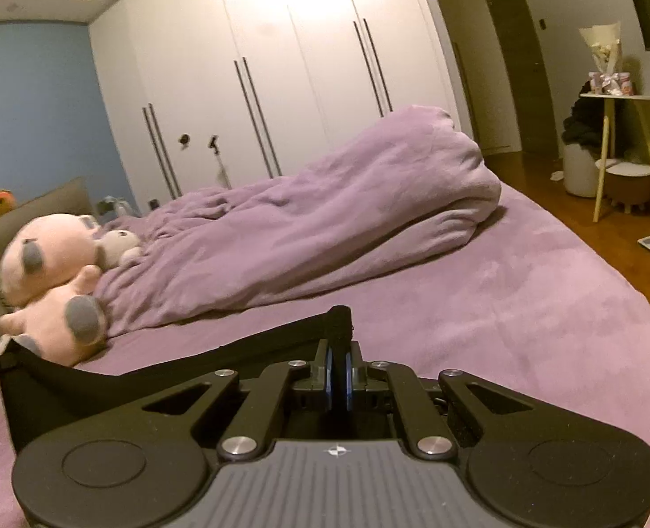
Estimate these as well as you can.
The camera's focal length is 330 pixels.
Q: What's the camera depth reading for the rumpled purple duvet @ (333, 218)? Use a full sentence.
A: The camera's distance to the rumpled purple duvet @ (333, 218) comes out to 2.0 feet.
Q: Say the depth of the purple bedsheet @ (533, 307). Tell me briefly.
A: The purple bedsheet @ (533, 307) sits 1.2 feet from the camera.
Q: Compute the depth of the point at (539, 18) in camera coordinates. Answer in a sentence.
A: The distance between the lens and the point at (539, 18) is 5.8 feet.
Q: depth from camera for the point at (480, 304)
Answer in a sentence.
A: Seen from the camera, the point at (480, 304) lies at a depth of 1.3 feet.
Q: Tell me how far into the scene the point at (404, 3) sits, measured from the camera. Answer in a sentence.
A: The picture puts the point at (404, 3) at a depth of 5.0 feet.
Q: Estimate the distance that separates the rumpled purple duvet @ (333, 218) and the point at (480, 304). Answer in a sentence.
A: The segment joining the rumpled purple duvet @ (333, 218) and the point at (480, 304) has a length of 1.0 feet.
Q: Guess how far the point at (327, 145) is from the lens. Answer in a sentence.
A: In camera coordinates, the point at (327, 145) has a depth of 6.8 feet.
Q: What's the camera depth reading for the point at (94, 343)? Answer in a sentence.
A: The range from the camera to the point at (94, 343) is 2.2 feet.
